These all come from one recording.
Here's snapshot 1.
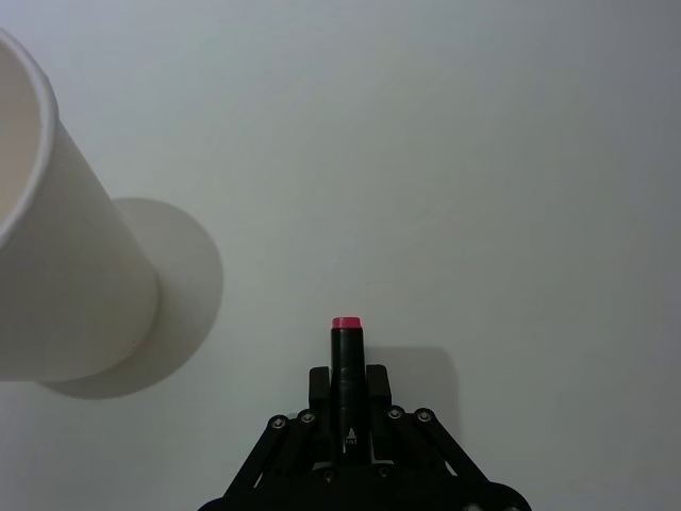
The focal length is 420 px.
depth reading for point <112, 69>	25 centimetres.
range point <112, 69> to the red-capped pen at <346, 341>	22 centimetres.
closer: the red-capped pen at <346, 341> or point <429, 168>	The red-capped pen at <346, 341>.
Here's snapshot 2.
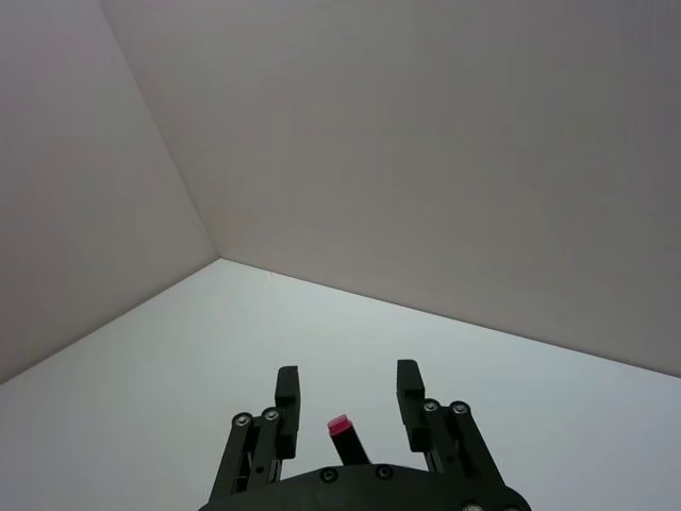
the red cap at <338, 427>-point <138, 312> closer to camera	The red cap at <338, 427>.
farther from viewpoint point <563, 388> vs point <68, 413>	Point <68, 413>.
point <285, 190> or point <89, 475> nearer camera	Point <89, 475>.
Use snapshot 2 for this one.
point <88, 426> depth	55 centimetres.
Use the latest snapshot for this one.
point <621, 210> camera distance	32 centimetres.
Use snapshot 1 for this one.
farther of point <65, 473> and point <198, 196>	Point <198, 196>.
